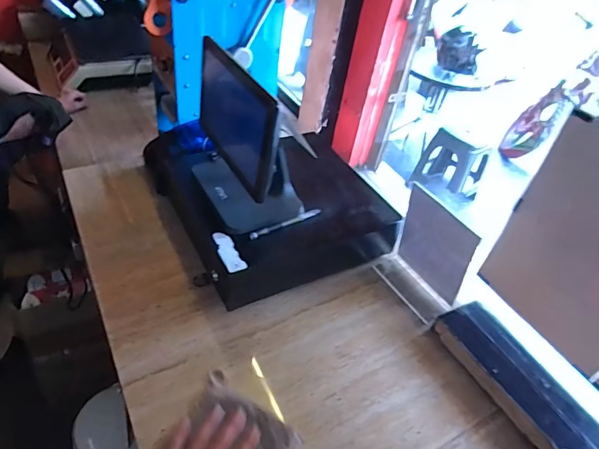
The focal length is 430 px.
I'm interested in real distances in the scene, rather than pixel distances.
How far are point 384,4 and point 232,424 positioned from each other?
2.299 m

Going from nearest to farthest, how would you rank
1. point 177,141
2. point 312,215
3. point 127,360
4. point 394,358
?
point 127,360, point 394,358, point 312,215, point 177,141

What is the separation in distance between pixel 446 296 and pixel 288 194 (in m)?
0.330

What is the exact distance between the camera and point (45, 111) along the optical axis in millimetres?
1012

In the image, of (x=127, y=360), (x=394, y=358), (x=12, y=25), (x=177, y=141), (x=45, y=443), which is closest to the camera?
(x=127, y=360)

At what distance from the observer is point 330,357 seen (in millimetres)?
680

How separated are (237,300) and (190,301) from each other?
0.265 ft

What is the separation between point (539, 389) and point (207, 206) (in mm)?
588

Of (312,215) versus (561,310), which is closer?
(561,310)

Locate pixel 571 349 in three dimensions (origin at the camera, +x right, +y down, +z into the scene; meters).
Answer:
(0.354, 0.163, 0.570)

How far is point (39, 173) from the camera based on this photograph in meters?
1.268

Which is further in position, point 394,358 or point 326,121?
point 326,121

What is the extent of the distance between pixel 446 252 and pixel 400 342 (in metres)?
0.169

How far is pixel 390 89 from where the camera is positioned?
2595 millimetres

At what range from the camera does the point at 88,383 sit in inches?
55.81

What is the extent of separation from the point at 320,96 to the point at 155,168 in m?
1.935

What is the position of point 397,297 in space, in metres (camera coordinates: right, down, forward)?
(0.180, 0.135, 0.795)

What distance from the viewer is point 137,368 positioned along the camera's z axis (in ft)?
2.018

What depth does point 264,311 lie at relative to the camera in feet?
2.361

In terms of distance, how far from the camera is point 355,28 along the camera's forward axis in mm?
2442

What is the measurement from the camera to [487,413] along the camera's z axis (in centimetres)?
65.1

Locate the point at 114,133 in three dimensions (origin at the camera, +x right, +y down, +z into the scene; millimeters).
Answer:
(-556, -274, 1262)

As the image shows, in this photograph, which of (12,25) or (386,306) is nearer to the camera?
(386,306)
